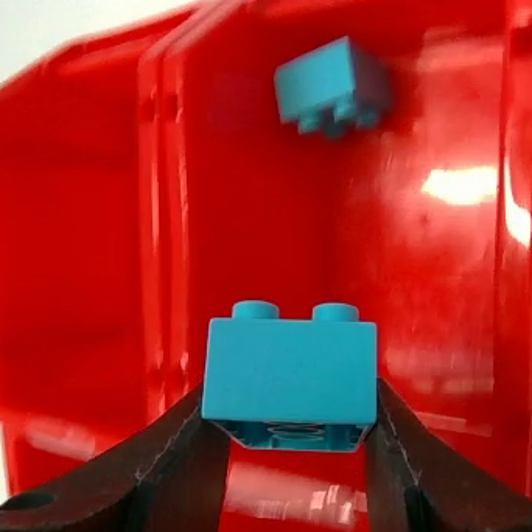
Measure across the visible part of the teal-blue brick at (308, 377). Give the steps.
Physical span ≈ 3.2 cm
Edges: (205, 375), (377, 379)
Span in pixels = sqrt((377 - 205)^2 + (379 - 375)^2) = 172 px
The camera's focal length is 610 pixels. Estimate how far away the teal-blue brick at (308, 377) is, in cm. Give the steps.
Depth = focal length * physical span / span in pixels = 610 * 3.2 / 172 = 11.3 cm
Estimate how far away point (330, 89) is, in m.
0.202
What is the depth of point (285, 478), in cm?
18.2
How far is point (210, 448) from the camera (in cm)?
12.2
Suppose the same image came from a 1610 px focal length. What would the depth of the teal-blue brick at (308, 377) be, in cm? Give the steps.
Depth = focal length * physical span / span in pixels = 1610 * 3.2 / 172 = 30.0 cm
